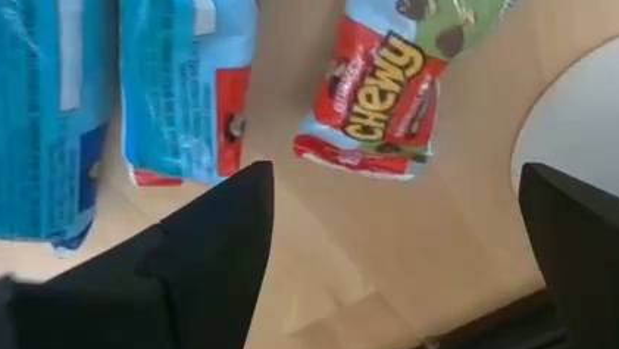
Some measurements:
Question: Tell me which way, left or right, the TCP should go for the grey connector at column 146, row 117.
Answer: Grey connector not visible

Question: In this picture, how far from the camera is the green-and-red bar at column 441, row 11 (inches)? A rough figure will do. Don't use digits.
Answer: Five inches

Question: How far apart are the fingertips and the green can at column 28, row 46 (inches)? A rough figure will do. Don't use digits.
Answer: Green can not visible

